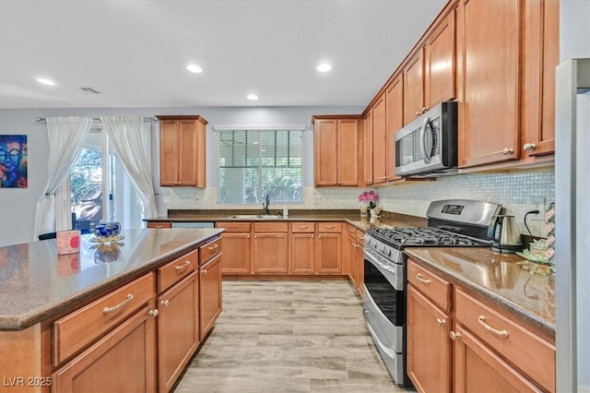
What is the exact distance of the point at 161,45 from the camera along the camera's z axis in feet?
9.05

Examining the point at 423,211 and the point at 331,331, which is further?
the point at 423,211

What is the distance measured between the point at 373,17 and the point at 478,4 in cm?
93

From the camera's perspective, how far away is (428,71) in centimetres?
219

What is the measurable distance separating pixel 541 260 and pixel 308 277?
10.2 feet

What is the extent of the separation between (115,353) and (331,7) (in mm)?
2578

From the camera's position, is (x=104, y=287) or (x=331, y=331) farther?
(x=331, y=331)

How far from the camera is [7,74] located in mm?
3416

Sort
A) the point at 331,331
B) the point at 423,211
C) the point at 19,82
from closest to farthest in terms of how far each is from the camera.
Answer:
the point at 331,331 < the point at 423,211 < the point at 19,82

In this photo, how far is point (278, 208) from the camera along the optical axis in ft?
15.5

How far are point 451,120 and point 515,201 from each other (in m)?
0.64

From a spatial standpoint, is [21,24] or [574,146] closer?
[574,146]

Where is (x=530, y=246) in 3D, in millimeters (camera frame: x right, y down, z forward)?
(1211, 258, 1443)

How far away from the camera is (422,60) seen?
2273mm

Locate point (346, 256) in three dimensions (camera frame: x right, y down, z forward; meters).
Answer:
(0.73, 0.86, 4.01)

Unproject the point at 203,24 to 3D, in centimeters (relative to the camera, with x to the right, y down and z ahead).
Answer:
(-79, -147, 240)

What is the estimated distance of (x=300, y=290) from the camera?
371 cm

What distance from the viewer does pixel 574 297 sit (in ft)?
1.91

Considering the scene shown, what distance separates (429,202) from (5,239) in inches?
260

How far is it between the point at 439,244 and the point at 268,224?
8.72ft

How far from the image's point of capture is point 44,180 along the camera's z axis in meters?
4.78

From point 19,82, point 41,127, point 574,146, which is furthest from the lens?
point 41,127

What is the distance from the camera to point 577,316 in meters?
0.58
